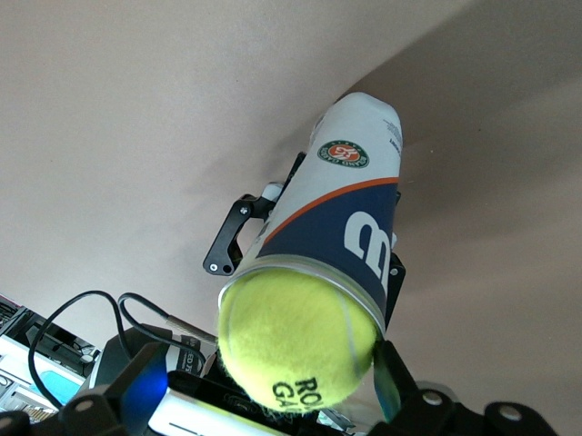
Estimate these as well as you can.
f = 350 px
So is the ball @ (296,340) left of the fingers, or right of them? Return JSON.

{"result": "right"}

